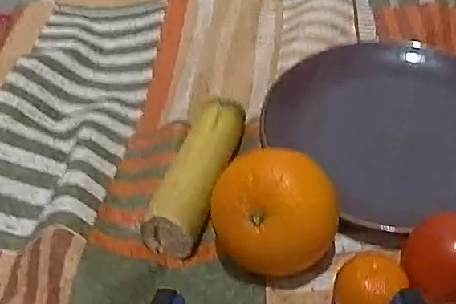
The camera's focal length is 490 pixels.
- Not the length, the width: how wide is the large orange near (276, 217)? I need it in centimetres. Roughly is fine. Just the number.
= 6
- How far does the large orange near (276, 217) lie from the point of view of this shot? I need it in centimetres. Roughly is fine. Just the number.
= 24
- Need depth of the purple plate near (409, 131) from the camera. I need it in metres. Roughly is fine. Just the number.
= 0.34
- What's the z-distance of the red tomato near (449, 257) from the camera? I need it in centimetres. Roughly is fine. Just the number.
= 23
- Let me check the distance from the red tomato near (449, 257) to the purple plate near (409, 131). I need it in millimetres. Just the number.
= 135
